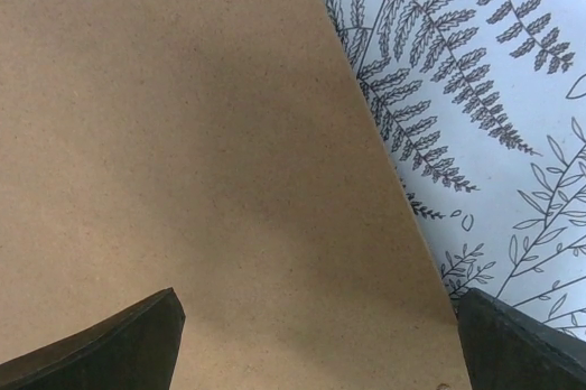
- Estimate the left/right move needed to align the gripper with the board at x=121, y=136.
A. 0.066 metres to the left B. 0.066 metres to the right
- A.
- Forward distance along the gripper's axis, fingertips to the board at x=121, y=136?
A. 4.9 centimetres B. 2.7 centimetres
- A.
